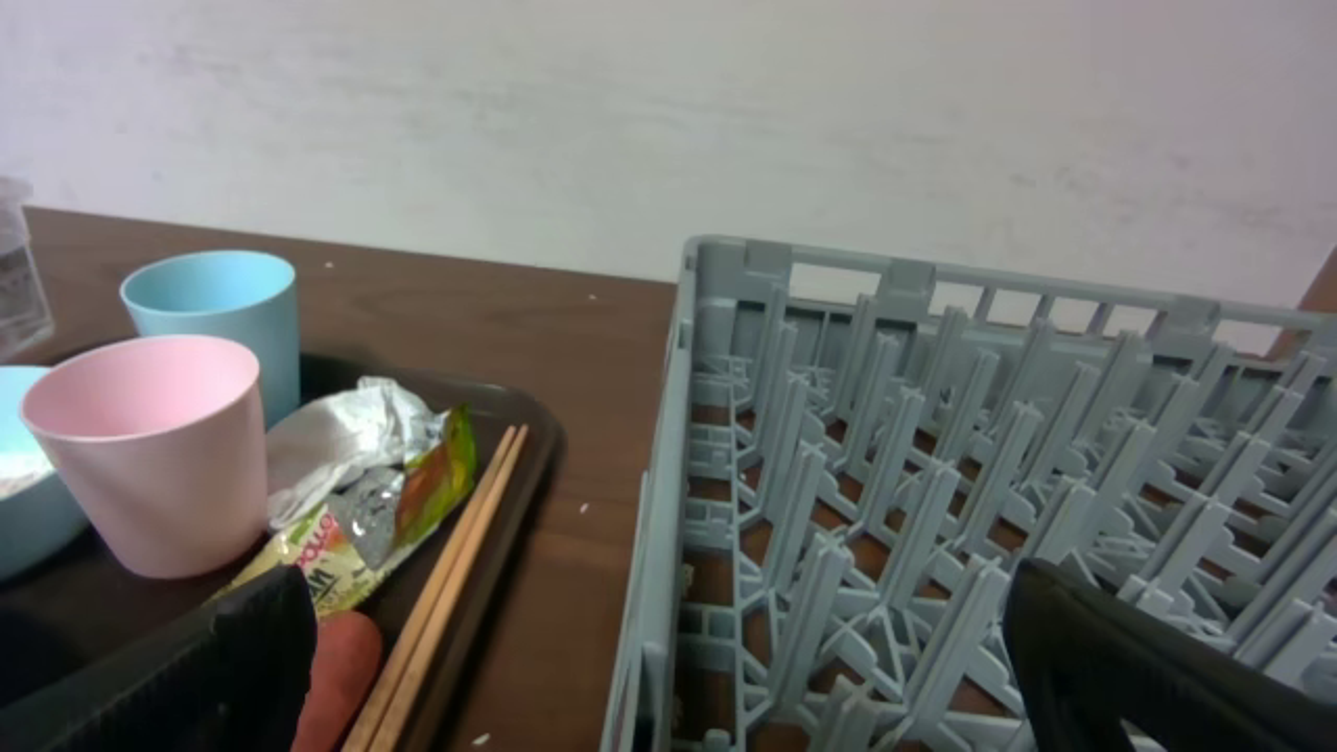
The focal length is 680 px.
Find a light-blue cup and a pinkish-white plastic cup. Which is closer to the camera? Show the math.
Light-blue cup: pixel (220, 293), depth ≈ 36.0 cm
Pinkish-white plastic cup: pixel (141, 414), depth ≈ 29.0 cm
Comparison: 29.0 < 36.0
Closer to the camera: pinkish-white plastic cup
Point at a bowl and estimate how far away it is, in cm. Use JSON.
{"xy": [44, 521], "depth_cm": 27.7}
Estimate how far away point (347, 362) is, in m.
0.45
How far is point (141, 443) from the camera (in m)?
0.24
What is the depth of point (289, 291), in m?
0.35
